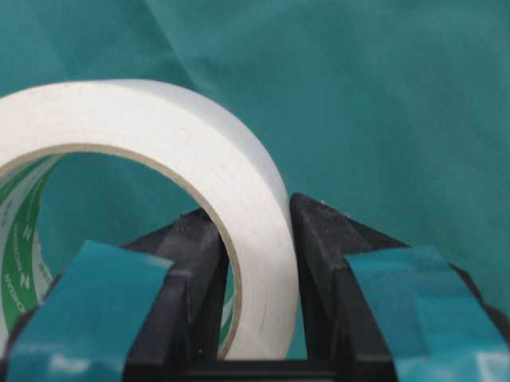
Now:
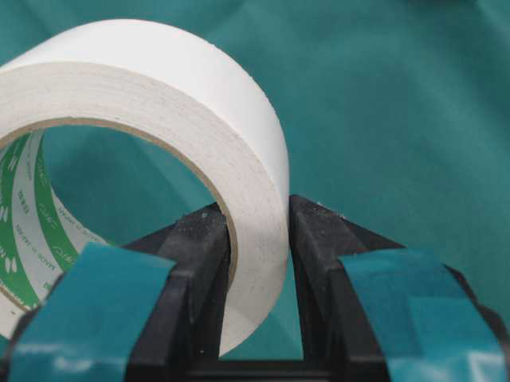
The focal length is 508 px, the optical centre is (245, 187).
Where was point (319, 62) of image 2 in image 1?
[391, 43]
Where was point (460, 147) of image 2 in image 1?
out of view
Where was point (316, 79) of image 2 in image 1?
[385, 60]
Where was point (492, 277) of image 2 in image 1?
out of view
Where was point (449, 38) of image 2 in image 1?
out of view
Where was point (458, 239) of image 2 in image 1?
[499, 238]
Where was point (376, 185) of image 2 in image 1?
[429, 176]
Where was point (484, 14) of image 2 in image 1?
out of view
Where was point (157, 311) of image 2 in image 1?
on the gripper
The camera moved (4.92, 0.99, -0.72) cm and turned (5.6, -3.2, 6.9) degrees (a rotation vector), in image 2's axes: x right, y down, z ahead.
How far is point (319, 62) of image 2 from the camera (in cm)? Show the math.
Same point in image 1: (391, 43)
Lens distortion: small
With the camera's turn undone = (391, 43) rotated by (-5.6, 3.2, -6.9) degrees = (403, 75)
Shift in x = 403 − 319 = 84 px
Pixels from centre = 403 − 245 = 158 px
Depth = (focal length × move right − pixels from centre × move ahead) ÷ shift = (508 × 4.92 − 158 × (-0.72)) ÷ 84 = (2499.36 − (-113.76)) ÷ 84 = 2613.12 ÷ 84 = 31.1 cm
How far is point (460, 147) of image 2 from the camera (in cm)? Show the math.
Same point in image 1: out of view, so can't triangulate
Depth ≈ 30.0 cm
